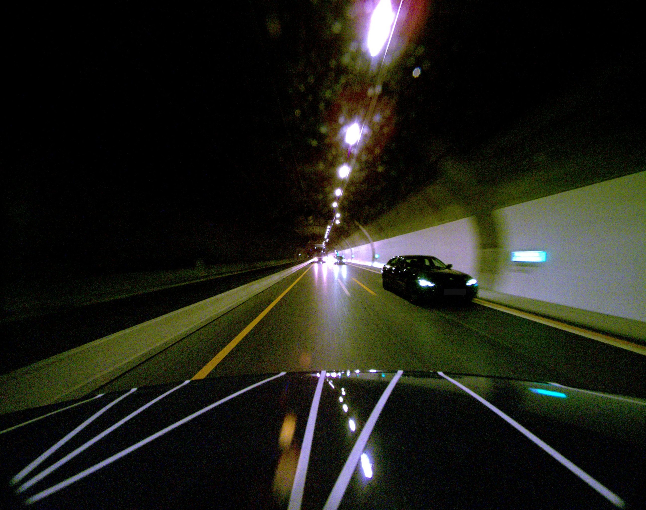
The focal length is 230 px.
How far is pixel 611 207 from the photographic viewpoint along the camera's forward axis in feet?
16.5

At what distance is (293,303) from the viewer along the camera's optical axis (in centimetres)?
794

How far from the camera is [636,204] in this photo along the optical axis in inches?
182

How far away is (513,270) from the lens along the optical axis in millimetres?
7723

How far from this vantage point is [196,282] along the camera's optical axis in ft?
51.2

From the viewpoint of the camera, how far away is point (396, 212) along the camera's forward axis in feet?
54.2

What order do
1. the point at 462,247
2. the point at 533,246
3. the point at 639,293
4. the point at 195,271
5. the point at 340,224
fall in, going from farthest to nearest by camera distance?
the point at 340,224
the point at 195,271
the point at 462,247
the point at 533,246
the point at 639,293

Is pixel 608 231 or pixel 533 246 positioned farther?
pixel 533 246

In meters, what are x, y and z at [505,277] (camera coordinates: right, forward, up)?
(6.42, 8.05, -0.72)

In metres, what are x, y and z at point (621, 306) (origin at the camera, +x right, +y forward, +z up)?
(6.37, 4.86, -1.06)

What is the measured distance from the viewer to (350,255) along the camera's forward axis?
53.4 metres

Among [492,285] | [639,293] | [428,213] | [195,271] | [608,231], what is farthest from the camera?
[195,271]

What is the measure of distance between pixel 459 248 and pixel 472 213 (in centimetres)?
210

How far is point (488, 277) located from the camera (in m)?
8.84

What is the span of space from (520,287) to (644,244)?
10.0 ft

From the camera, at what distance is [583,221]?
561 centimetres

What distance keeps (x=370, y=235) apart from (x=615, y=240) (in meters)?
22.9

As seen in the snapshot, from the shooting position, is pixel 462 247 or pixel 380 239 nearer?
pixel 462 247

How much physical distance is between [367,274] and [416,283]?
11.1 m

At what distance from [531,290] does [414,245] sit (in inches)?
369

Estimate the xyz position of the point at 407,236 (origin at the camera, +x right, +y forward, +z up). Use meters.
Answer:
(6.22, 17.04, 1.60)

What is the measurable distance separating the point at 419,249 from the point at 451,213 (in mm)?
5006
